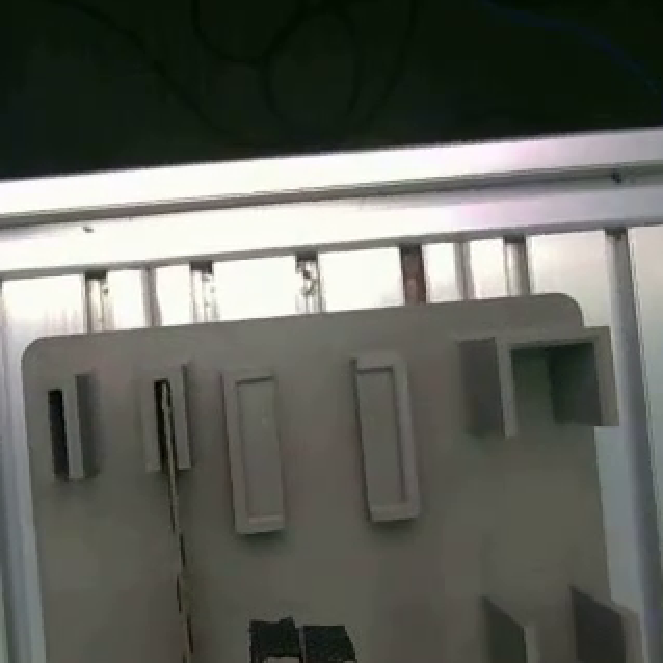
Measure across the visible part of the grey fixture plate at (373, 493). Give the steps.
Actual span ~ 20.4 cm
Edge pixels: (41, 552), (598, 507)
Apparent span = sqrt((598 - 41)**2 + (552 - 507)**2) = 559 px
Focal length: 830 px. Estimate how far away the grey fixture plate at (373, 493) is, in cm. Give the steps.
Distance = focal length * actual span / apparent span = 830 * 20.4 / 559 = 30.3 cm
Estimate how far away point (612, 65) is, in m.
1.161
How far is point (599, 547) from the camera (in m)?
0.301
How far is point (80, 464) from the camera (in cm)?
27.6
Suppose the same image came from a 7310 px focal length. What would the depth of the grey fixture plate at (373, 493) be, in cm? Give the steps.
Distance = focal length * actual span / apparent span = 7310 * 20.4 / 559 = 266.8 cm
